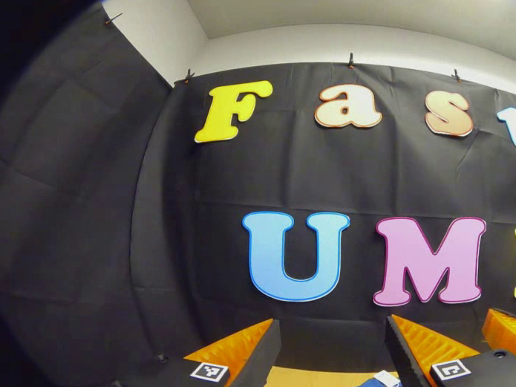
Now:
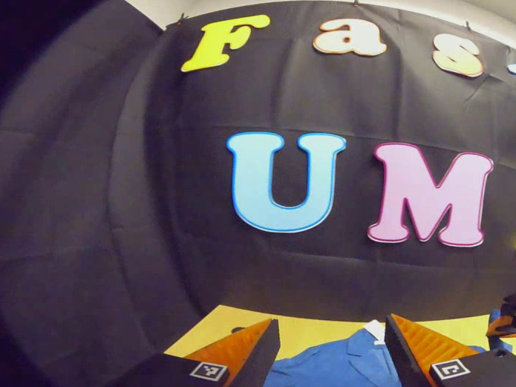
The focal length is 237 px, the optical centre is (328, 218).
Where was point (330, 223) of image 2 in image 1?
[338, 292]
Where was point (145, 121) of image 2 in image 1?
[163, 189]
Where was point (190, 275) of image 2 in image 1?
[209, 334]
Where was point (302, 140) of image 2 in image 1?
[310, 219]
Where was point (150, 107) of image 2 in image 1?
[167, 176]
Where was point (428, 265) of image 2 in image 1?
[430, 321]
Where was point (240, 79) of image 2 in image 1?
[251, 156]
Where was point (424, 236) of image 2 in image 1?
[425, 298]
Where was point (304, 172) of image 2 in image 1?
[313, 249]
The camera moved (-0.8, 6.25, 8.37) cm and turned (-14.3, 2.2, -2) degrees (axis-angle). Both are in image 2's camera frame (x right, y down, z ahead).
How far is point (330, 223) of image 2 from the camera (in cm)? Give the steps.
Same point in image 1: (338, 292)
Lens distortion: too large to triangulate
Depth by eye ~ 67.9 cm
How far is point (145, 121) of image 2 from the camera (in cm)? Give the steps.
Same point in image 1: (163, 189)
Lens distortion: too large to triangulate
Depth by eye ~ 58.3 cm
